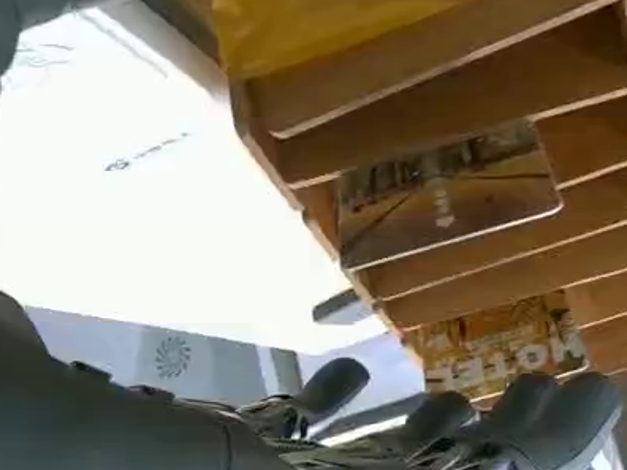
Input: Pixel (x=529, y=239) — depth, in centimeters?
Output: About 21.1 centimeters from the camera.
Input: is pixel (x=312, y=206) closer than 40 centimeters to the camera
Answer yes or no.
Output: Yes
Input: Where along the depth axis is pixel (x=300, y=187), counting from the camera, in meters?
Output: It's 0.189 meters away.
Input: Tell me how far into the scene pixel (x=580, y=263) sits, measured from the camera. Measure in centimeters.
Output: Around 22.0 centimeters.
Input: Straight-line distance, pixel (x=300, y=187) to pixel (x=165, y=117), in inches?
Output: About 2.8 inches apart.
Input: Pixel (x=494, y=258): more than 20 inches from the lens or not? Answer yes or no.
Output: No
